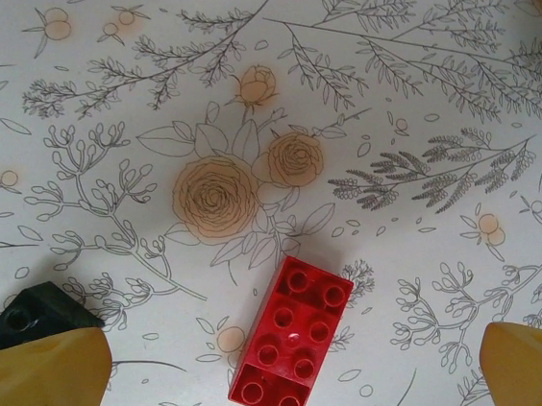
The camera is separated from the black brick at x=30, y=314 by 140 mm.
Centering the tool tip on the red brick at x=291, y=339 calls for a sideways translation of 1 mm to the left.
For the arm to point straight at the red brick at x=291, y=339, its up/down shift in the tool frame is 45 mm down.
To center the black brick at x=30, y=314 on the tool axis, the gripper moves 100 mm to the left and 26 mm down.
